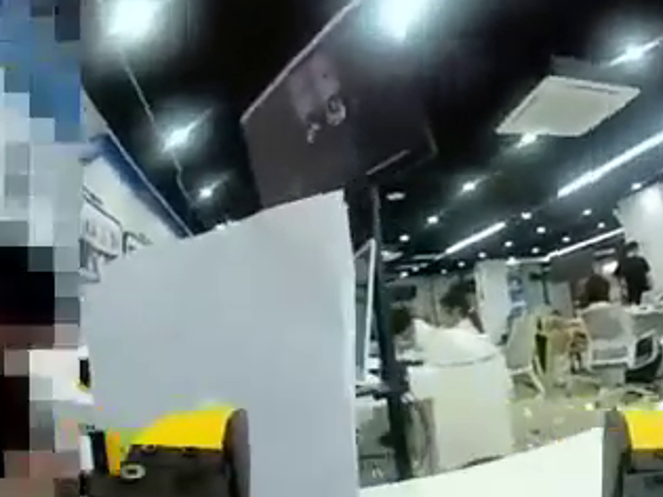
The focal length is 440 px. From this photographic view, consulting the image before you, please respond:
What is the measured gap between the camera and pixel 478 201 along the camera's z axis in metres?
4.852

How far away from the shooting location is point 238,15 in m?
2.479

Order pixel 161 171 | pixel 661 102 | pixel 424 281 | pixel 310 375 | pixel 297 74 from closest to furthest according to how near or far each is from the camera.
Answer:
1. pixel 310 375
2. pixel 297 74
3. pixel 661 102
4. pixel 161 171
5. pixel 424 281

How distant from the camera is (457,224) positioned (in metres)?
4.872

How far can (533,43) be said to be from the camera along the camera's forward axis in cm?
265.7

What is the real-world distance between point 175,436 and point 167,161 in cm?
462.1

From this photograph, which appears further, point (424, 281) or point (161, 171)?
point (424, 281)

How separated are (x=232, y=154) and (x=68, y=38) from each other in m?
2.275

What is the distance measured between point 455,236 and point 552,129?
6.022 ft

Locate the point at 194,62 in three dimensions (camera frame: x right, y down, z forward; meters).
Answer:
(-1.034, -1.290, 2.883)

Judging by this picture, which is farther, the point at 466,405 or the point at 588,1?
the point at 588,1

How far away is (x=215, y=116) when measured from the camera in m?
3.592

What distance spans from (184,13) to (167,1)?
15.7cm

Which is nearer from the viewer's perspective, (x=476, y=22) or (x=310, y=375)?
(x=310, y=375)

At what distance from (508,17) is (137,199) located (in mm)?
3315

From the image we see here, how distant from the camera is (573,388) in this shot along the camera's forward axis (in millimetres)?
3751

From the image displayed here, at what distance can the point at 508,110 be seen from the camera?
3188 millimetres

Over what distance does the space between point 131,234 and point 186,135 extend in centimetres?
103.7

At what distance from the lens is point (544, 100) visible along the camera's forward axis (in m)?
2.821

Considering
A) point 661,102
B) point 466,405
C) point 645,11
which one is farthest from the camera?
point 661,102

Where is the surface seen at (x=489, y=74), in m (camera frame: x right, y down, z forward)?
(1.179, -1.341, 3.060)

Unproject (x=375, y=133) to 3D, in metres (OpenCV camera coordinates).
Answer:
(0.076, -0.206, 0.777)

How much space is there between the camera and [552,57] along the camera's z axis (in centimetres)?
261.1
